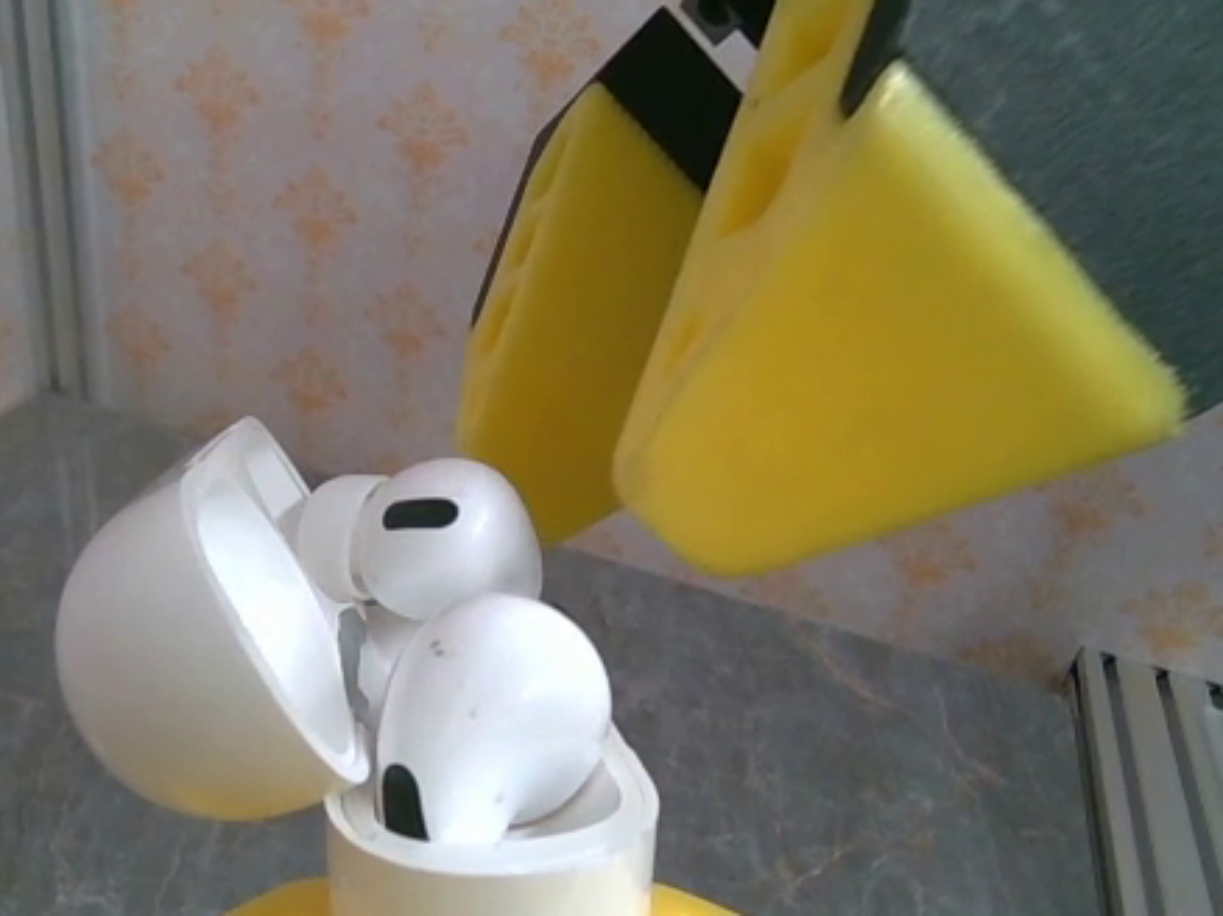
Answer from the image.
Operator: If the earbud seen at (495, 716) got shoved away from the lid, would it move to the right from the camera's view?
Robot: yes
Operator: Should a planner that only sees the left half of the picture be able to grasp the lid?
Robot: yes
